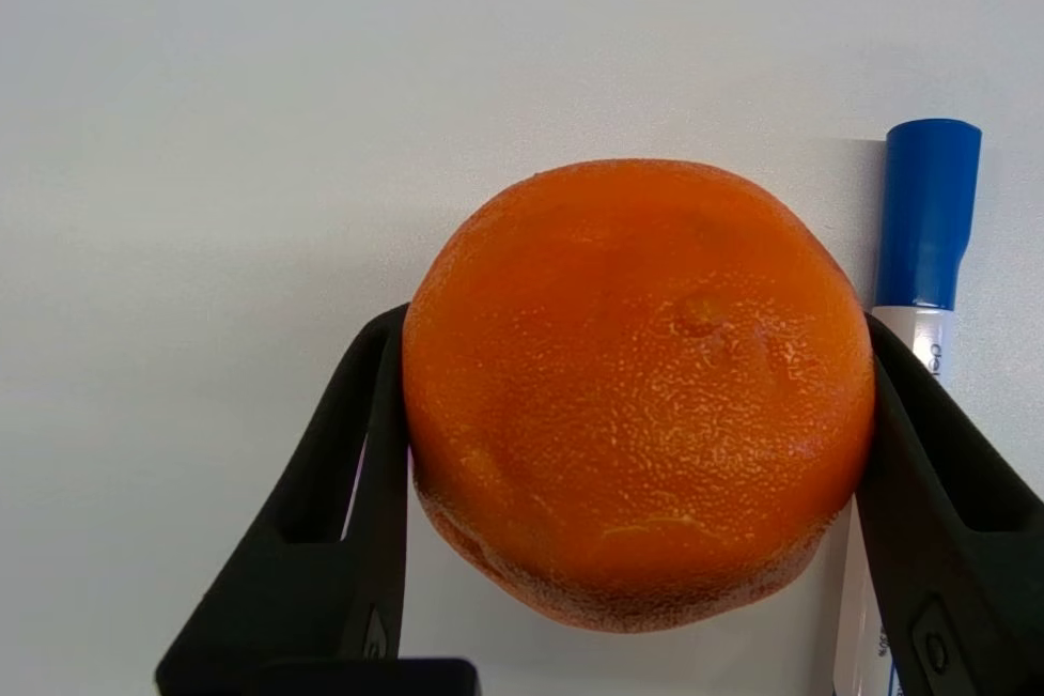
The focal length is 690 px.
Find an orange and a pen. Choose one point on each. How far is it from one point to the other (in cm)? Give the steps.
Orange: pixel (639, 376), depth ≈ 8.2 cm
Pen: pixel (930, 144), depth ≈ 14.3 cm
Difference in the image plane ≈ 8.1 cm
Depth difference = 14.3 − 8.2 = 6.1 cm
Total distance = √(difference in the image plane² + depth difference²) = √(8.1² + 6.1²) = 10.1 cm
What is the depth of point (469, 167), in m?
0.165
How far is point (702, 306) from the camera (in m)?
0.084
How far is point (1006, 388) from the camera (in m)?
0.155
